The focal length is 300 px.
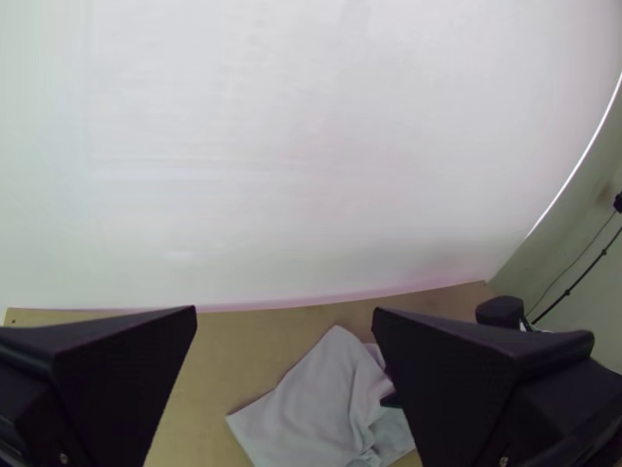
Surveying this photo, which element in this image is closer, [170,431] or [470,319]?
[170,431]

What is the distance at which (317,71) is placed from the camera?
28.1 centimetres

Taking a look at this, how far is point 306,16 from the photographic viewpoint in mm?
233

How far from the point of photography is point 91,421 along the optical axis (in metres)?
0.039

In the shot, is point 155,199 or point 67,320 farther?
point 67,320

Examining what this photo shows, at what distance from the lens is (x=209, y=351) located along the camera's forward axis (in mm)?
430

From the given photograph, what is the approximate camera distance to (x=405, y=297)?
0.669 meters

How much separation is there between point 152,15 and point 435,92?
1.134 feet

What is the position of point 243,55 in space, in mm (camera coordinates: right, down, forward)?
(-61, -170, 243)

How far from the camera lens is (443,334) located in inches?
2.59

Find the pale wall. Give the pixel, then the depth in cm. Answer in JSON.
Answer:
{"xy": [277, 156], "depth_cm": 34.1}

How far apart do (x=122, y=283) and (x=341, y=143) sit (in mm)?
376

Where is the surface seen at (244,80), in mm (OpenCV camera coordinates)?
(-62, -151, 263)

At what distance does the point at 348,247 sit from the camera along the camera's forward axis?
515 mm

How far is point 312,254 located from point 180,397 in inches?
12.17

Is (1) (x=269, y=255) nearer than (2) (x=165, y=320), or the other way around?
(2) (x=165, y=320)

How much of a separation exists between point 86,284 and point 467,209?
0.732 metres

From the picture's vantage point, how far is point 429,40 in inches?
11.22
